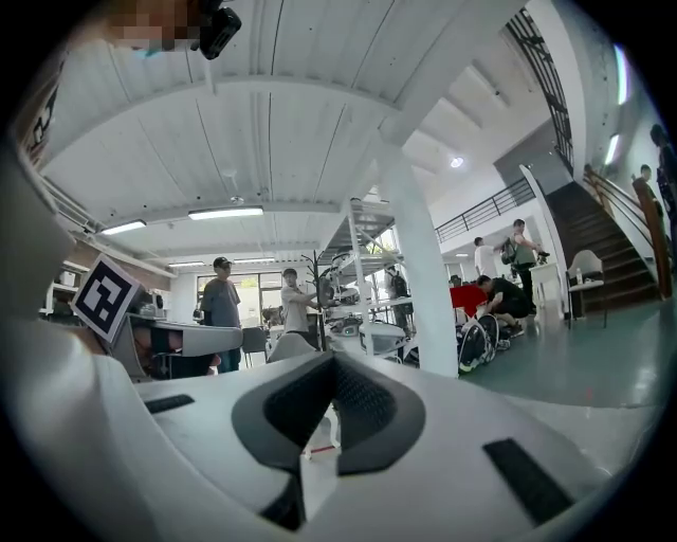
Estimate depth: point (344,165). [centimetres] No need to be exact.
181

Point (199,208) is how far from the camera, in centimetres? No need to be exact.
195

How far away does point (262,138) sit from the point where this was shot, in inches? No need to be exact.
49

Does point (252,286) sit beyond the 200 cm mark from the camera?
Yep.

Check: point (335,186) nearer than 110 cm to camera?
Nope.

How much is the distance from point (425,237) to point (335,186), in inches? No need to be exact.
64

